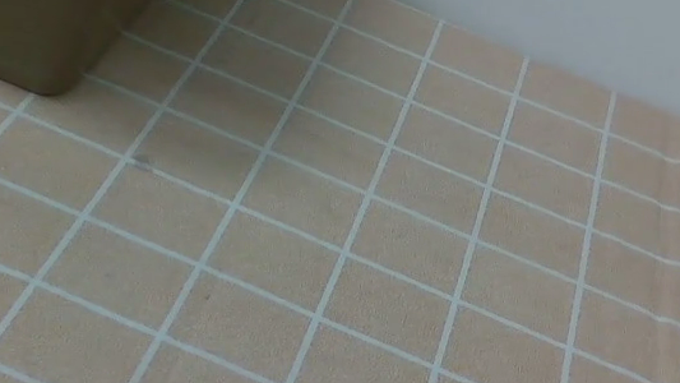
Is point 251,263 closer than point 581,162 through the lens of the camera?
Yes

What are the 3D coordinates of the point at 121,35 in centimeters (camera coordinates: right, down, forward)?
(-10.0, -7.1, 52.7)

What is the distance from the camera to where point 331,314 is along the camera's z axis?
1.439 feet

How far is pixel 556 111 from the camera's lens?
23.29 inches

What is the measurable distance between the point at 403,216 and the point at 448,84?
0.110m

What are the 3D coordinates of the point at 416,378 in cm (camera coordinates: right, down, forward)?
(2.8, 6.9, 42.7)

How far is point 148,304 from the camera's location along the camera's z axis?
0.413 meters

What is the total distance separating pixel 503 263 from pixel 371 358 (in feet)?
0.299

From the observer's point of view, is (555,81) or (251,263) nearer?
(251,263)

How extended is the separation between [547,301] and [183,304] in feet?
0.514

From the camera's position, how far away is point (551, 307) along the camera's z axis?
0.480 meters

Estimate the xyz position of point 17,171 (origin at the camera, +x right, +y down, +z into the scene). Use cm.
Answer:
(-12.5, -0.8, 44.2)

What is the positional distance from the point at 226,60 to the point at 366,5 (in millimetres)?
106

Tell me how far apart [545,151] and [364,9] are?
124 millimetres

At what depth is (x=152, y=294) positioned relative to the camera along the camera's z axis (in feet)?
1.369

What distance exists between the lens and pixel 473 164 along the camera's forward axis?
0.538 m

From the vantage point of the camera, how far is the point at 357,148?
0.520 meters

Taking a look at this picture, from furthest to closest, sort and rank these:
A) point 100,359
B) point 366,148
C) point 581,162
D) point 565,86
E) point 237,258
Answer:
point 565,86, point 581,162, point 366,148, point 237,258, point 100,359

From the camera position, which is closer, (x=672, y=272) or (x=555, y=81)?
(x=672, y=272)

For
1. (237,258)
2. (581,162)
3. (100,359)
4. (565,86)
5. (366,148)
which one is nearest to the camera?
(100,359)

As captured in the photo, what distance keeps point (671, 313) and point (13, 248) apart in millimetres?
275

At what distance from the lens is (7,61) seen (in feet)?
1.522

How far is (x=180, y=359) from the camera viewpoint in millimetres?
400
